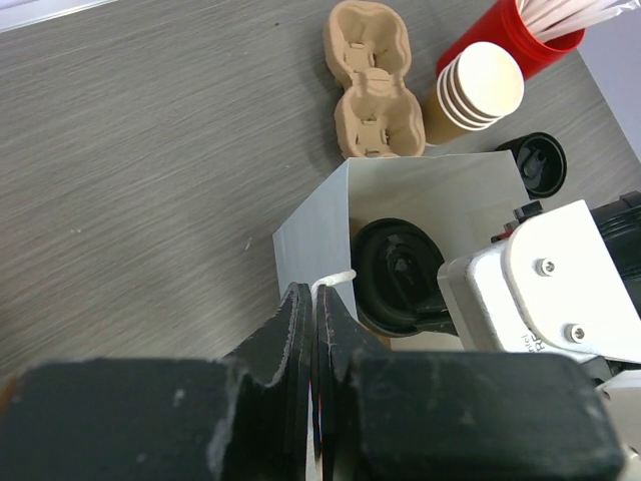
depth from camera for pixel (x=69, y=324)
39.5 centimeters
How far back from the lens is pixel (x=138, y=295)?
41.8 centimeters
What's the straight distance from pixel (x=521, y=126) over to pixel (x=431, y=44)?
19.1 centimeters
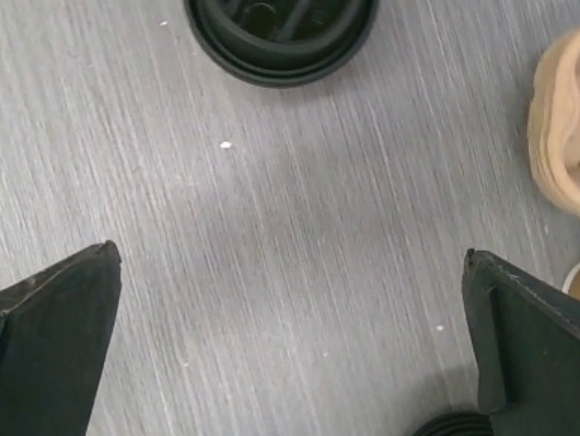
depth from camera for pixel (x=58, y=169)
35.0 centimeters
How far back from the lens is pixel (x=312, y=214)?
36.0 centimeters
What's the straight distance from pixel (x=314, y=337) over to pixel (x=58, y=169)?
18.4 centimeters
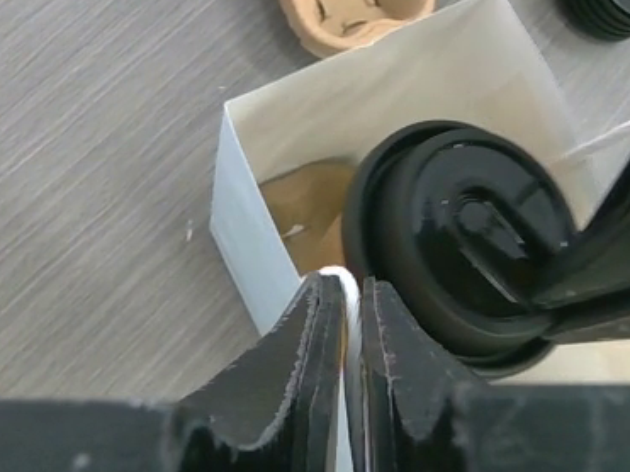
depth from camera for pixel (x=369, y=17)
49.6 centimeters
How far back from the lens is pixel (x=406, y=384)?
8.5 centimeters
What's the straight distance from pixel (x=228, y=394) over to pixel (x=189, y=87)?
43.7 centimeters
